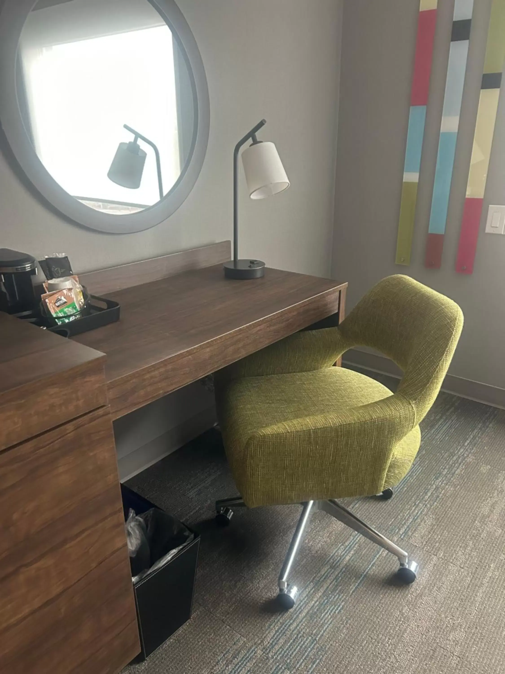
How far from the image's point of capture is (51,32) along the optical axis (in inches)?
50.1

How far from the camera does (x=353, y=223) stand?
99.2 inches

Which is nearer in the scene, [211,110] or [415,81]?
[211,110]

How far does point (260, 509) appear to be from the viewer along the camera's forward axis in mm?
1704

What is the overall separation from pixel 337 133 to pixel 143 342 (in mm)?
1763

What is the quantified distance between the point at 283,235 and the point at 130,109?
3.05 ft

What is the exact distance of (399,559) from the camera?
1432 mm

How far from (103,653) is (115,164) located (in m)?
1.32

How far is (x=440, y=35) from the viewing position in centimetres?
202

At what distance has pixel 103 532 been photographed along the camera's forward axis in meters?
0.99

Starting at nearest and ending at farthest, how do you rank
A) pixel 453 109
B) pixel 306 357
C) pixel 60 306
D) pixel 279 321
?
1. pixel 60 306
2. pixel 279 321
3. pixel 306 357
4. pixel 453 109

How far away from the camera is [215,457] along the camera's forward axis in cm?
197

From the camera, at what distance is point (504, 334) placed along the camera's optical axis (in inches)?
87.5

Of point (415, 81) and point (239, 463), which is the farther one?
point (415, 81)

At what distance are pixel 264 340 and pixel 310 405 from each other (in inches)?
10.0

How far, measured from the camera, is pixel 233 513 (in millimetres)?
1673

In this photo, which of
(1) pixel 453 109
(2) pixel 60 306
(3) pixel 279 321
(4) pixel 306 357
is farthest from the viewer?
(1) pixel 453 109

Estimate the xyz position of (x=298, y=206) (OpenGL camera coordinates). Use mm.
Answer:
(219, 617, -2283)

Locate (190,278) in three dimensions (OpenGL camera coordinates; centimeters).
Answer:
(-22, 21, -171)

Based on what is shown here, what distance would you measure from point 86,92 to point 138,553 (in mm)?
1273

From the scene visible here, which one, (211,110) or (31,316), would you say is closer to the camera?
(31,316)

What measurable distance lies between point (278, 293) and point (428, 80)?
129 centimetres

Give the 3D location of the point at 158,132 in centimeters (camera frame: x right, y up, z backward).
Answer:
(-31, 68, -160)
